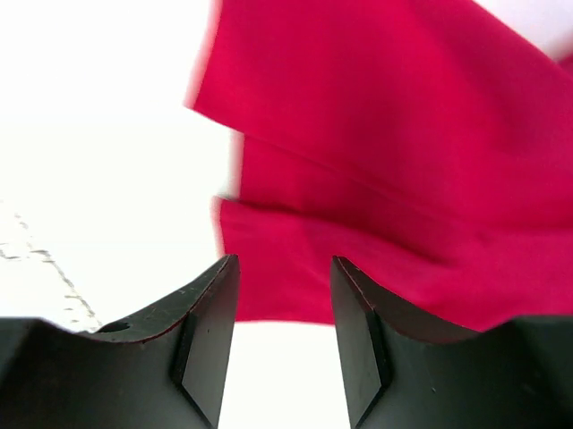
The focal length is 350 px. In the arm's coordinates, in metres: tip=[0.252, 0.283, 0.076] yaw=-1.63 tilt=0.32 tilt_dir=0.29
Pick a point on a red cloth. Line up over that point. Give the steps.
Red cloth: pixel (386, 161)
Going straight down, the gripper lands at: (297, 190)
Error right in the picture ≈ 0.047 m
Error up in the picture ≈ 0.022 m
Picture right, in the arm's axes = (cos(yaw), sin(yaw)) = (cos(-1.63), sin(-1.63)) = (-0.059, -0.998)
Picture up, in the arm's axes = (-sin(yaw), cos(yaw)) = (0.998, -0.059)
Move = error right × picture right + error up × picture up = 0.047 × (-0.059, -0.998) + 0.022 × (0.998, -0.059) = (0.019, -0.048) m
Target = tip + move = (0.252, 0.283) + (0.019, -0.048) = (0.271, 0.235) m
Length of the move = √(0.019² + (-0.048)²) = 0.052 m
Lined up before moving (within 0.02 m)? 0.052 ≥ 0.02, so no
